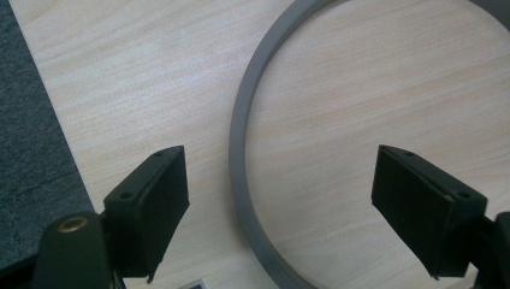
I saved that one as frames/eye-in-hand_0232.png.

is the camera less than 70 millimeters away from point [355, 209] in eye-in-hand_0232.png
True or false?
False
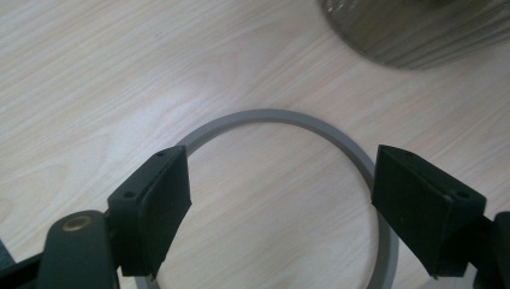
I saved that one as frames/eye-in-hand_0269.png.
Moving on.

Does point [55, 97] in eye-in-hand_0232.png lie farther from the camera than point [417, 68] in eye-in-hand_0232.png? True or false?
False
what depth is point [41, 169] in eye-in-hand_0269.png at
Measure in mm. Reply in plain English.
The distance from the camera to point [41, 169] in eye-in-hand_0269.png is 209 millimeters.
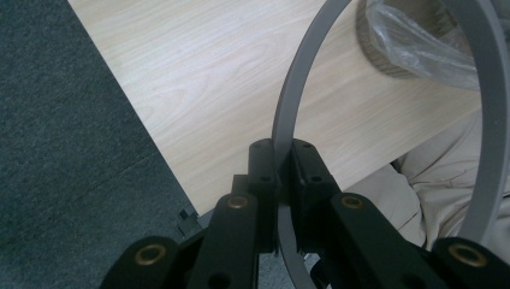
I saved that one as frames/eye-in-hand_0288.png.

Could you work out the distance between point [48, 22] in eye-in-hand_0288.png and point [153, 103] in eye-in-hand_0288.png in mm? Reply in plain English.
The straight-line distance between point [48, 22] in eye-in-hand_0288.png and point [153, 103] in eye-in-hand_0288.png is 898 millimeters.
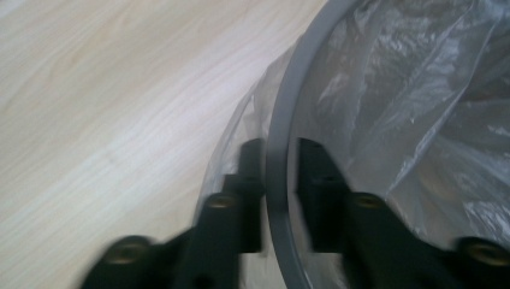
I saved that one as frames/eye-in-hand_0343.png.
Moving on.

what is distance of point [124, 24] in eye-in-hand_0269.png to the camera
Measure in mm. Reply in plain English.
The distance between the camera and point [124, 24] in eye-in-hand_0269.png comes out to 217 millimeters.
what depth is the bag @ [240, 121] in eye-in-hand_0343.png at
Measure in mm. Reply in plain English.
The estimated depth of the bag @ [240, 121] in eye-in-hand_0343.png from the camera is 361 millimeters.
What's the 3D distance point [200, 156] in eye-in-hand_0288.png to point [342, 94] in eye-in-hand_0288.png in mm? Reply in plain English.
The Euclidean distance from point [200, 156] in eye-in-hand_0288.png to point [342, 94] in eye-in-hand_0288.png measures 235 millimeters.
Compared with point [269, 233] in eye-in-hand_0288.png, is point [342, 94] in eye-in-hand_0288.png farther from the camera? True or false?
True
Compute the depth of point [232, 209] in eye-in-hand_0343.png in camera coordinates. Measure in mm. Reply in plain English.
Relative to the camera, point [232, 209] in eye-in-hand_0343.png sits at a depth of 69 millimeters.
